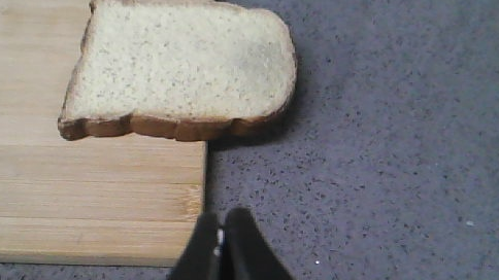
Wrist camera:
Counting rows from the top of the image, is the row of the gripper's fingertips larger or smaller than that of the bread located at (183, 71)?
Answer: larger
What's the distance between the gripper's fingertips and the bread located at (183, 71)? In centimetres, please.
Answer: 20.6
